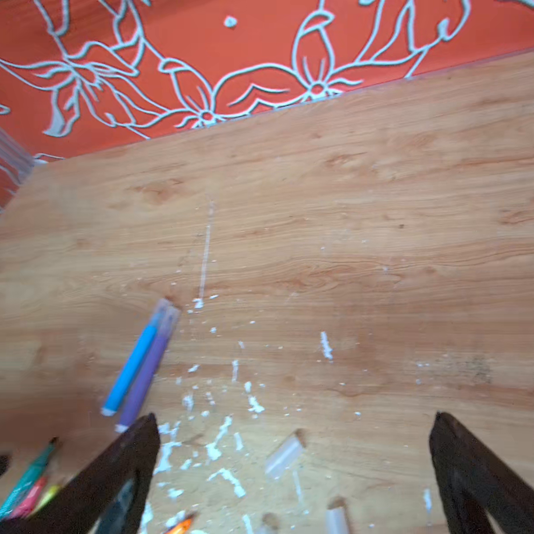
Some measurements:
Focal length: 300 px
1. Want the blue pen located at (137, 357) closer to the image centre? Push it from which side, left or right?
Left
2. Viewed upside down, would the blue pen located at (137, 357) look higher in the photo than the green pen located at (33, 473)?
No
3. Which way should the gripper drift, right or left, to steer clear of the green pen located at (33, 473)?
Right
4. Asked which side of the blue pen located at (137, 357) the green pen located at (33, 473) is on, which answer would be the truth, left or right?
Left
5. A horizontal line sweeps up the photo from the bottom edge. Which of the blue pen located at (137, 357) or the green pen located at (33, 473) does it touch first?
The green pen
